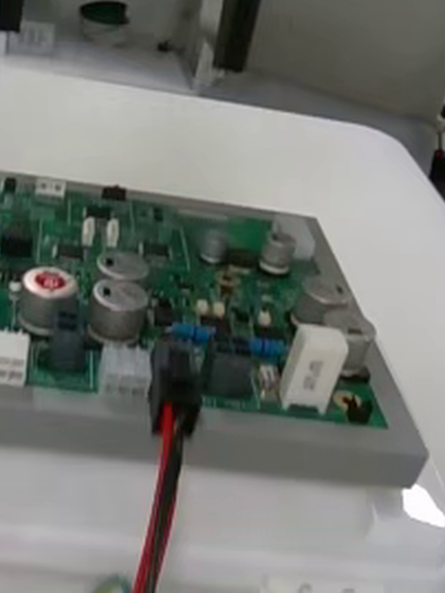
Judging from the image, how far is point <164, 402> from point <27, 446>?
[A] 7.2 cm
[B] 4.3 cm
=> [B] 4.3 cm
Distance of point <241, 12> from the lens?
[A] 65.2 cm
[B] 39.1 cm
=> [B] 39.1 cm
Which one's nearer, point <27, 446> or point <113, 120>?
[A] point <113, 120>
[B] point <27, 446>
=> [B] point <27, 446>
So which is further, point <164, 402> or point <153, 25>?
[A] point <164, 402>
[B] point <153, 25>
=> [B] point <153, 25>
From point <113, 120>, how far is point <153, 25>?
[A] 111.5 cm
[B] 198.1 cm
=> [B] 198.1 cm
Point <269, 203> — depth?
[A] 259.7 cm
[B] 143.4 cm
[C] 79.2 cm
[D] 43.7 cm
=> [C] 79.2 cm
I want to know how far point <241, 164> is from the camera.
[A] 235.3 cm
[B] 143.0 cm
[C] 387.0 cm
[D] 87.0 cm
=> [D] 87.0 cm
